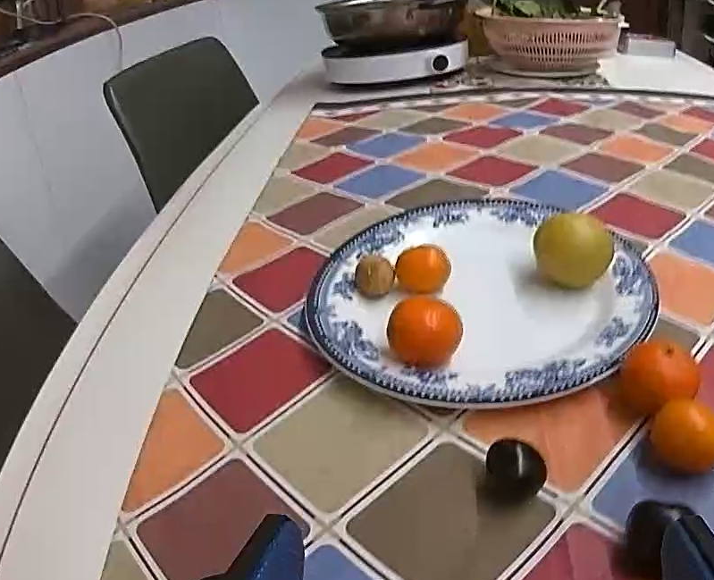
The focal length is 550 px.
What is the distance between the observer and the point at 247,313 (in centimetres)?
37.5

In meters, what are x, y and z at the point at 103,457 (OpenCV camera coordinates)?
(-0.153, 0.089, 0.288)

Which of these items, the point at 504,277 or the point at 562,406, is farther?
the point at 504,277

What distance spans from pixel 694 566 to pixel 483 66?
976 millimetres

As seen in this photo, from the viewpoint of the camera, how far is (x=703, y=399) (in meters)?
0.237

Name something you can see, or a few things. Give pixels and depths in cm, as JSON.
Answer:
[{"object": "dark plum", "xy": [515, 468], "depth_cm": 20.8}, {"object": "plate", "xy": [346, 328], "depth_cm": 32.1}, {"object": "pear", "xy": [573, 250], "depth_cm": 30.6}, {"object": "small brown fruit", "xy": [374, 274], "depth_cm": 34.4}]

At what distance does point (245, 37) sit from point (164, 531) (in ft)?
6.580

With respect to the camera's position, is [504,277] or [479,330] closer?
[479,330]

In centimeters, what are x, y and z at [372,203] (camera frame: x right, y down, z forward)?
(1.2, -7.6, 48.3)

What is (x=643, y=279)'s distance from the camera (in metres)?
0.310

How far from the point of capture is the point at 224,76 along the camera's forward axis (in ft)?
3.378

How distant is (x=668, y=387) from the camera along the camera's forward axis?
0.717 ft

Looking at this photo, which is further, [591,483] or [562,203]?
[562,203]

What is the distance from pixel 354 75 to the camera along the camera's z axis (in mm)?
831

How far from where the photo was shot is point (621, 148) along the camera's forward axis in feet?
1.717

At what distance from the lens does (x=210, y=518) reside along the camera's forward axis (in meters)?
0.240

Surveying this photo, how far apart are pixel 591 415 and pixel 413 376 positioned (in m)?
0.092

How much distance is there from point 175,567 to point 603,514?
19.4 cm
